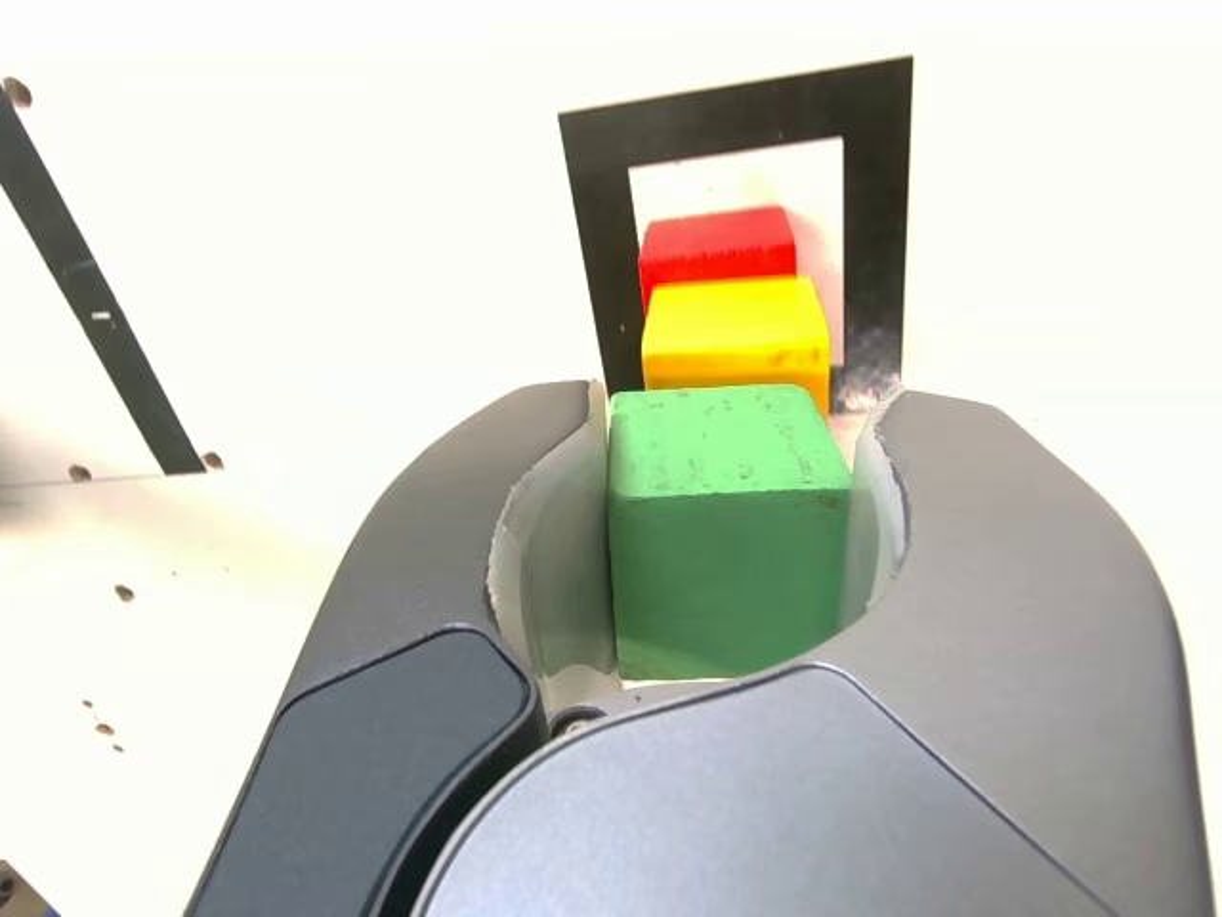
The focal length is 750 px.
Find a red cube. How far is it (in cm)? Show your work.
Location: (718, 249)
Endpoints: (640, 267), (795, 236)
Size in pixels = √((795 - 640)² + (267 - 236)²) = 158 px
Actual size ≈ 4.1 cm
Depth = focal length · actual size / size in pixels = 750 · 4.1 / 158 = 19.5 cm
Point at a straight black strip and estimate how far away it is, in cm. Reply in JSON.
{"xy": [77, 287], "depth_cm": 26.4}
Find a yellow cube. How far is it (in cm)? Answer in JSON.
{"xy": [737, 335], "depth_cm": 16.8}
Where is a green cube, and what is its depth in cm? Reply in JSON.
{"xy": [726, 526], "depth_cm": 11.2}
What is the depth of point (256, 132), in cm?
22.8
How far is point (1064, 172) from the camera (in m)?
0.207
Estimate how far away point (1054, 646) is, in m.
0.062
